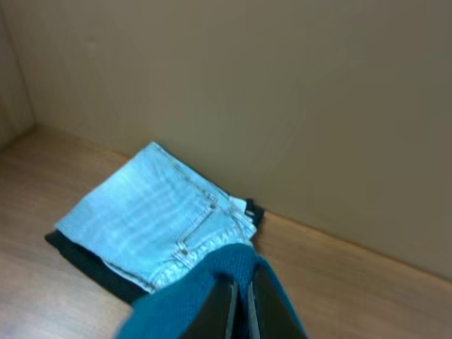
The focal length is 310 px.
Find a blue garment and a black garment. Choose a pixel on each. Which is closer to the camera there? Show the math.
Blue garment: at (156, 217), depth ≈ 51.7 cm
Black garment: at (127, 291), depth ≈ 46.5 cm
Comparison: 46.5 < 51.7
Answer: black garment
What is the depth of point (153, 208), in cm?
52.6
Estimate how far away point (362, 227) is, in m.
0.60
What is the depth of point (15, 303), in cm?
43.8
